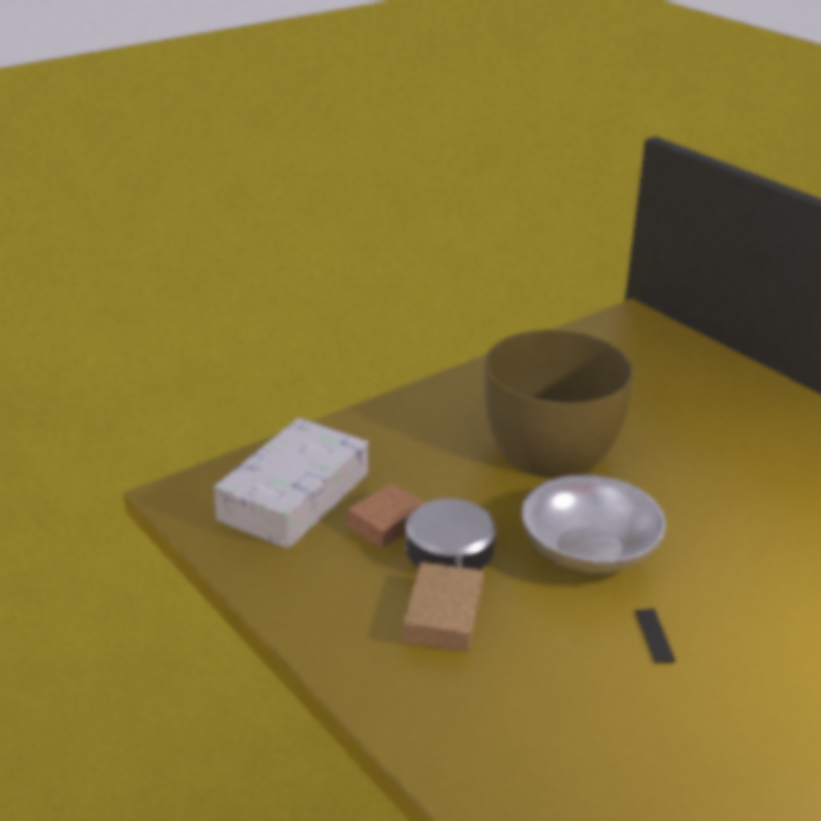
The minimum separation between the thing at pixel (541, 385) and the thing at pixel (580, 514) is 3.5 centimetres.
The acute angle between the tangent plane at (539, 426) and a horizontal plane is 86°.
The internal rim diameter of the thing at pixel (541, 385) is 14.8 centimetres.
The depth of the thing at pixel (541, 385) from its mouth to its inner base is 10.4 centimetres.
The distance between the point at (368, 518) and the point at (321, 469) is 7.5 centimetres.
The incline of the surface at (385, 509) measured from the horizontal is 0°.
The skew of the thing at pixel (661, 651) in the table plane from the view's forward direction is 7°.
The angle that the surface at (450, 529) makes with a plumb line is 90°.
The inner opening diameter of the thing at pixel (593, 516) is 13.0 centimetres.
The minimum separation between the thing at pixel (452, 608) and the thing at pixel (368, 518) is 5.9 centimetres.
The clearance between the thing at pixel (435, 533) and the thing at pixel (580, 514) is 2.7 centimetres.
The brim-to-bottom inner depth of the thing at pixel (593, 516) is 3.7 centimetres.
